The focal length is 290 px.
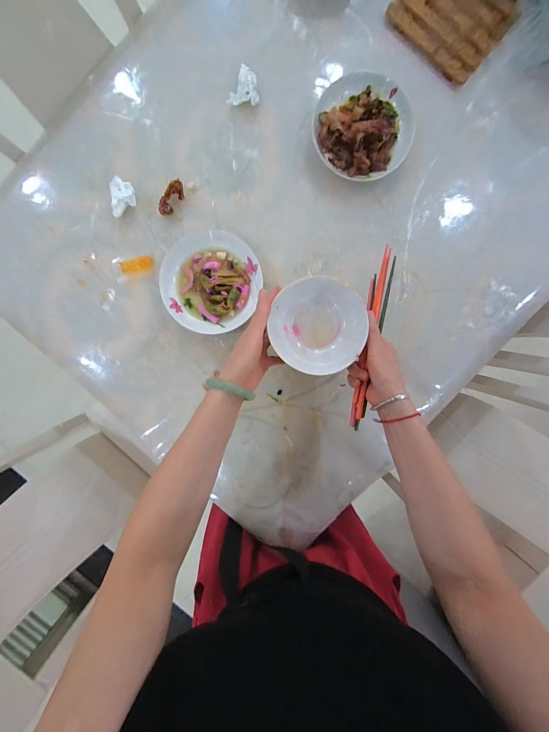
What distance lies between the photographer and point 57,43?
0.480 m

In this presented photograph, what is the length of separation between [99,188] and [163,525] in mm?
548

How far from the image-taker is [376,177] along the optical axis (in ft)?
1.605

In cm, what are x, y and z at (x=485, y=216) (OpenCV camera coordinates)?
(37.6, -26.7, 51.1)

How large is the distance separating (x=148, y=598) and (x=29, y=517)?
0.496 metres

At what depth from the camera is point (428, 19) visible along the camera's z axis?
1.569 feet

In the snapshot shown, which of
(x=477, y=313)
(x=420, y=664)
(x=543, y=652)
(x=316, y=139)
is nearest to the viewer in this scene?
(x=543, y=652)

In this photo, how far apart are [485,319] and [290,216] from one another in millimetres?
401

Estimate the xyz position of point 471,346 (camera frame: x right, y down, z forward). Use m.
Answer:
(0.366, -0.035, 0.535)

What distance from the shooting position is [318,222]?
1.691 feet

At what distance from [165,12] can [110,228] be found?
0.376 m

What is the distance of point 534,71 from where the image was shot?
0.486 meters

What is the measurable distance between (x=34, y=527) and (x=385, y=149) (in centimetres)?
95.3

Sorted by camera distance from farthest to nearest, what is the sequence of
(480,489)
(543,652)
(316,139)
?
(480,489), (316,139), (543,652)

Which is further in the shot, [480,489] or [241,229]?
[480,489]

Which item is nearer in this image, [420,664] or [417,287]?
[420,664]

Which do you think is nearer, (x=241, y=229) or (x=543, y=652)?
(x=543, y=652)

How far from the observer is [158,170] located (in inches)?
19.98

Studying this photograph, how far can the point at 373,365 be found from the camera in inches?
15.36

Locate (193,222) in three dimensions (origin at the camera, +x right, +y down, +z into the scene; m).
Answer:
(-0.142, -0.251, 0.502)

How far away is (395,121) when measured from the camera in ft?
1.573

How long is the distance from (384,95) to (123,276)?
53.7 centimetres

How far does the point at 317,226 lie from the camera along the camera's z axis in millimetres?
516
